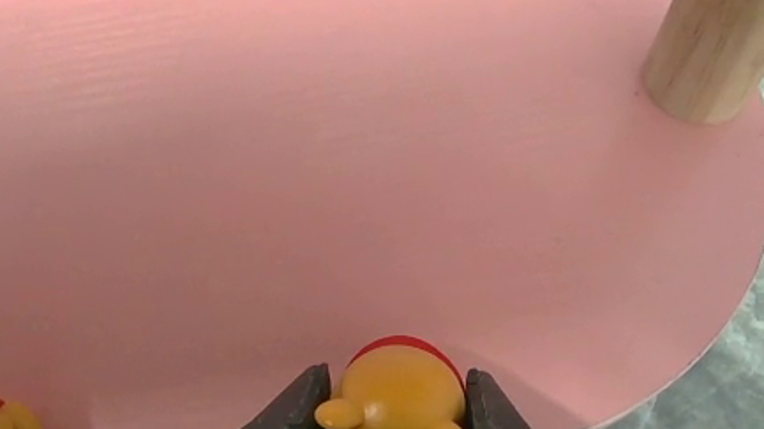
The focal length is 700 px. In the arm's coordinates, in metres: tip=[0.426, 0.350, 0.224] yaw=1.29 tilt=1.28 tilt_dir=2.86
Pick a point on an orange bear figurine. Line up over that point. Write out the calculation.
Orange bear figurine: pixel (396, 408)
Going straight down, the gripper lands at: (398, 385)
Error right in the picture ≈ 0.000 m
Error up in the picture ≈ -0.012 m
Picture right, in the arm's axes = (cos(yaw), sin(yaw)) = (cos(1.29), sin(1.29)) = (0.277, 0.961)
Picture up, in the arm's axes = (-sin(yaw), cos(yaw)) = (-0.961, 0.277)
Move = error right × picture right + error up × picture up = 0.000 × (0.277, 0.961) + (-0.012) × (-0.961, 0.277) = (0.012, -0.003) m
Goal = tip + move = (0.426, 0.350) + (0.012, -0.003) = (0.438, 0.347) m
Length of the move = √(0.012² + (-0.003)²) = 0.012 m
Lined up already (within 0.02 m)? 0.012 < 0.02, so yes
